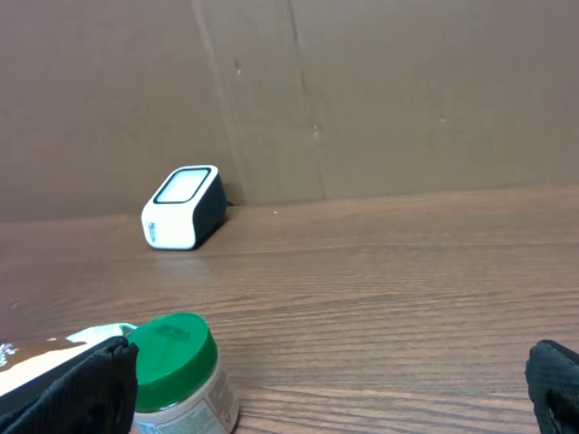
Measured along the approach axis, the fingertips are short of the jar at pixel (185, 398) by 10.2 cm.
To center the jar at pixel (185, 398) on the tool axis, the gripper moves 9.9 cm to the left and 13.5 cm down.
